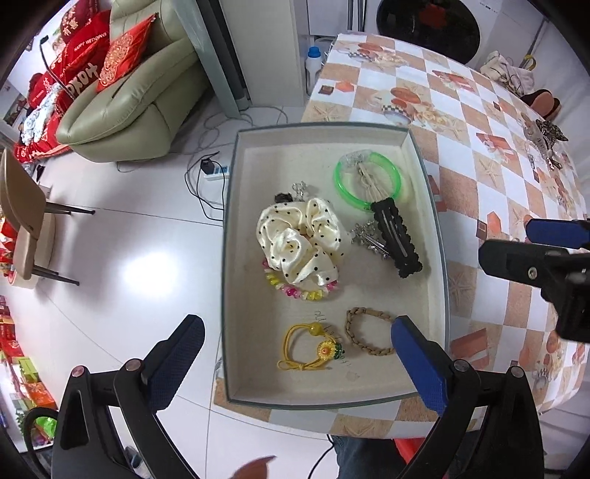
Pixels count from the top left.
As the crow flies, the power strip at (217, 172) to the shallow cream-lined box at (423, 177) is 87.3 cm.
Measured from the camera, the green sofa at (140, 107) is 51.0 cm away.
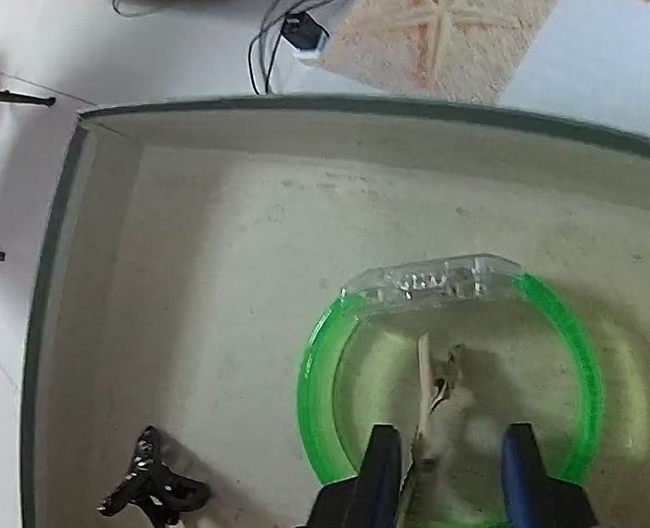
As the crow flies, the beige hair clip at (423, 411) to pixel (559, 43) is 11.2 cm.
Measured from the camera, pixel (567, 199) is 12.4 cm away.
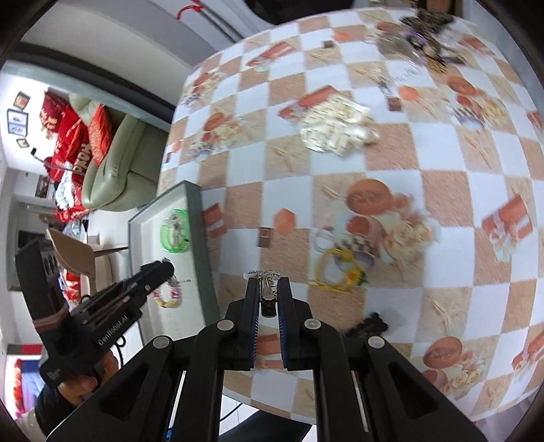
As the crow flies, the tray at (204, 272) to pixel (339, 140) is 24.6 cm.
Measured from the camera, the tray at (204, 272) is 29.2 cm away.
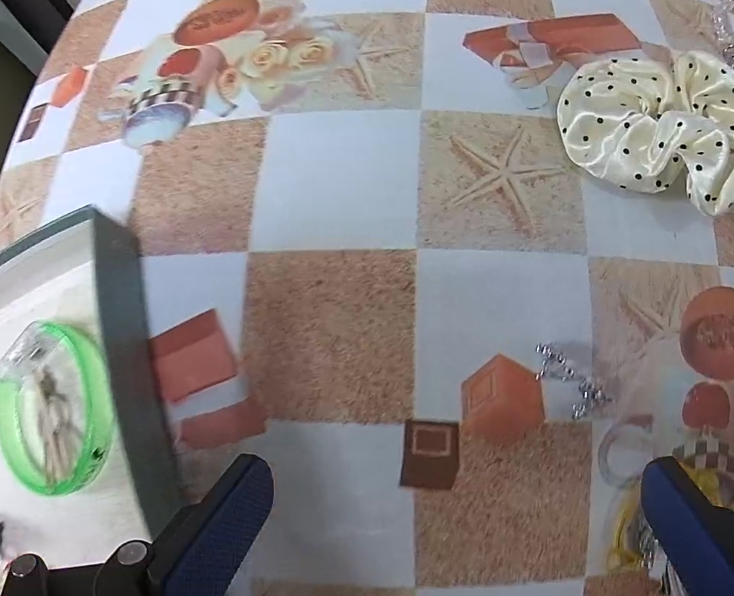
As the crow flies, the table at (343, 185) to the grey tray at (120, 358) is 10.9 cm.
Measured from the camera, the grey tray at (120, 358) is 14.7 cm away.
